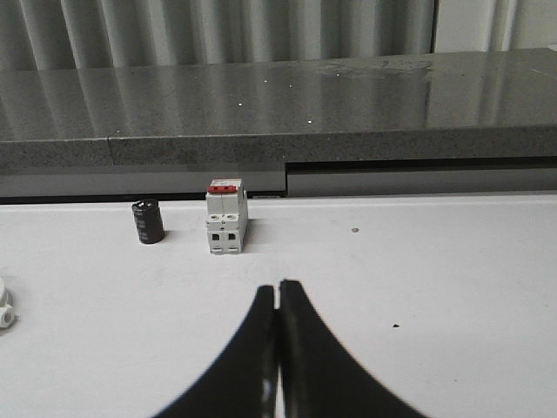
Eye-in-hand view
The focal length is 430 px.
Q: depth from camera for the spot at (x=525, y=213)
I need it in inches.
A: 20.7in.
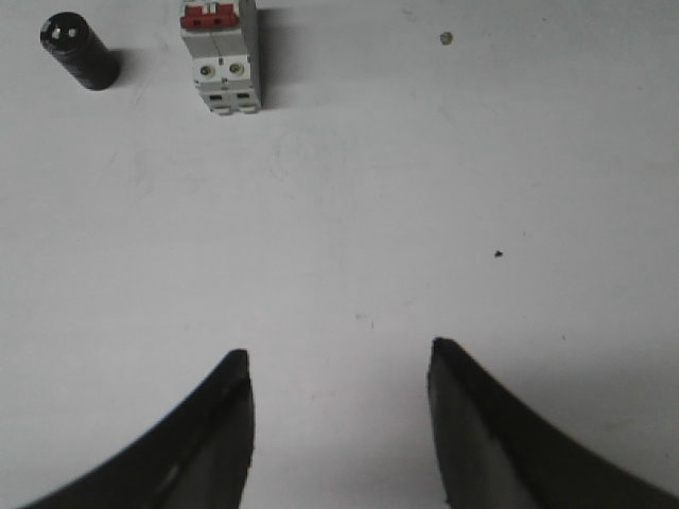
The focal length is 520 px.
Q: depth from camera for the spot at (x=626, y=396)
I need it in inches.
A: 12.3in.
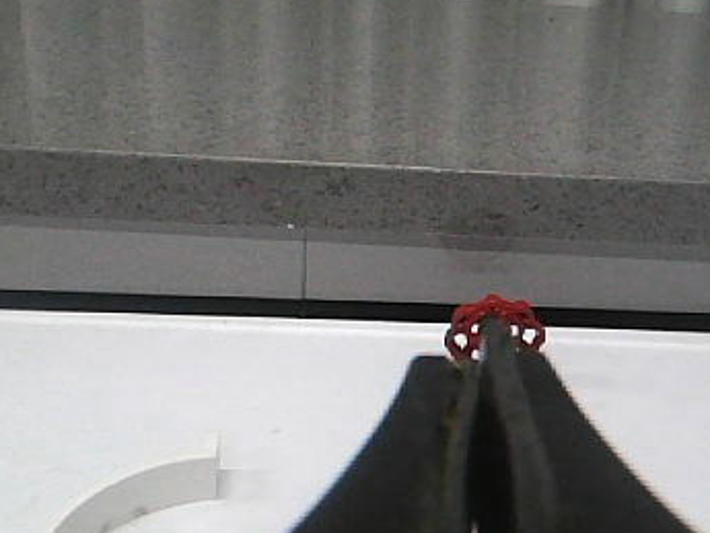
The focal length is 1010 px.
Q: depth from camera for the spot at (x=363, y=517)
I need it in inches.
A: 3.4in.
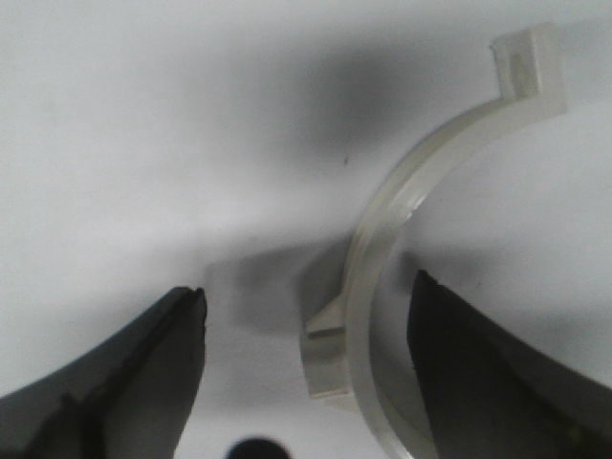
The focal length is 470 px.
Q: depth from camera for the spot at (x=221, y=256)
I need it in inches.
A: 5.4in.
